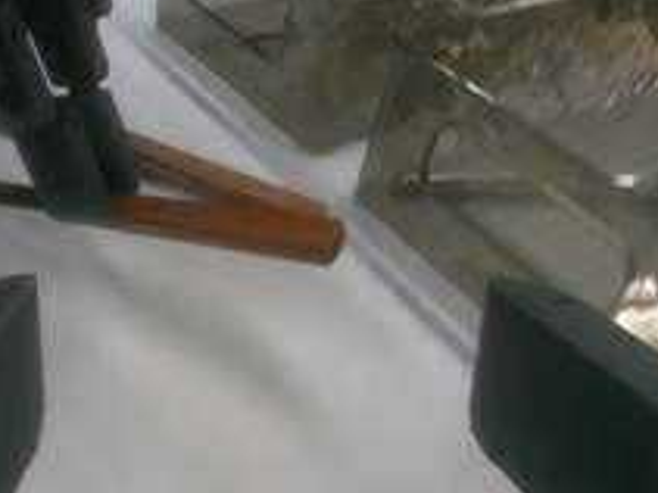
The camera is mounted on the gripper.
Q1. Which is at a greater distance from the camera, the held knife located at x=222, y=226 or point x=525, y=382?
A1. Farther: the held knife located at x=222, y=226

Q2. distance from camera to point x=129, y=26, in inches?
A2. 15.3 in.

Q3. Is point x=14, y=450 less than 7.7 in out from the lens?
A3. yes

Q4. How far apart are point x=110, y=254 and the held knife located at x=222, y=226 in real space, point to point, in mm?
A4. approx 55 mm

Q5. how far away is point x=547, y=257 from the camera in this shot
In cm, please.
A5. It's about 31.3 cm away.

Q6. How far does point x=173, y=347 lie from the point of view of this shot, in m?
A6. Somewhere near 0.233 m.

